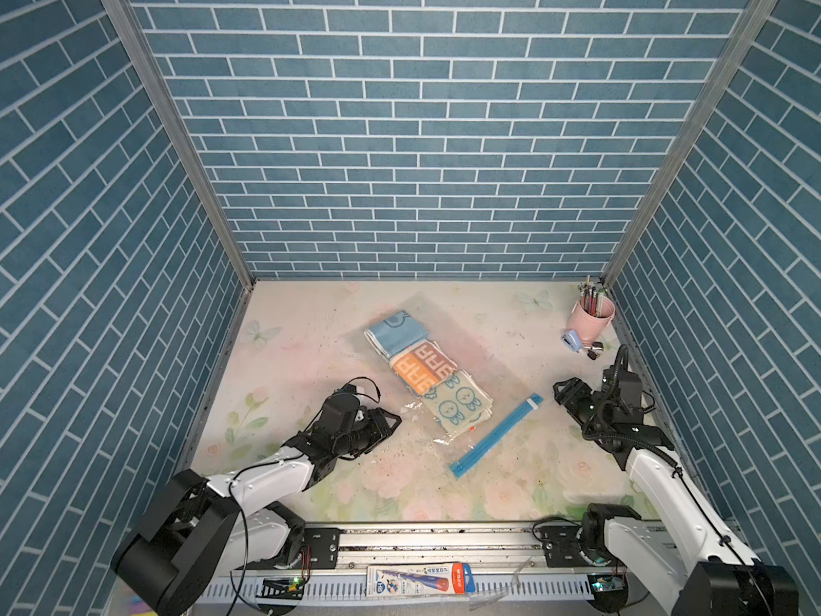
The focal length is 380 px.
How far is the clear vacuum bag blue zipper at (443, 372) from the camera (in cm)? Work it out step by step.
Real span ≈ 50.3 cm
Edge pixels: (386, 305), (500, 439)
Span in pixels = √((500 − 386)² + (439 − 305)²) = 176 px
Depth = focal length × real span ÷ span in pixels = 380 × 50.3 ÷ 176 = 108.6 cm
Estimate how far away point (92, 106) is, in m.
0.669
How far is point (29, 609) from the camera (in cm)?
55.5
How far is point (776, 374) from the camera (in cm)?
69.2
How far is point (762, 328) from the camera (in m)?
0.715
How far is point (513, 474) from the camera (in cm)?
85.3
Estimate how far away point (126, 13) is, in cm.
70.6
